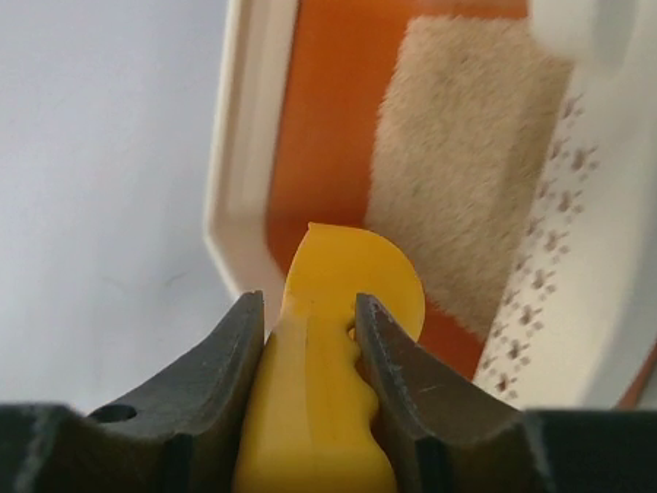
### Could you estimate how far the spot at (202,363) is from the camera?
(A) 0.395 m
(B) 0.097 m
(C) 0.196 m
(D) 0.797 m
B

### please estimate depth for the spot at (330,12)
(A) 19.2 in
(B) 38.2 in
A

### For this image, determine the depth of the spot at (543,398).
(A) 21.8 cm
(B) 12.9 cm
A

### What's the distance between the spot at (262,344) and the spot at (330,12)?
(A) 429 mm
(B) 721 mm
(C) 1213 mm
A

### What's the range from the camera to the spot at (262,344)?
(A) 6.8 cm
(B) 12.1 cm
B

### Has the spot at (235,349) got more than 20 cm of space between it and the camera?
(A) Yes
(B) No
B

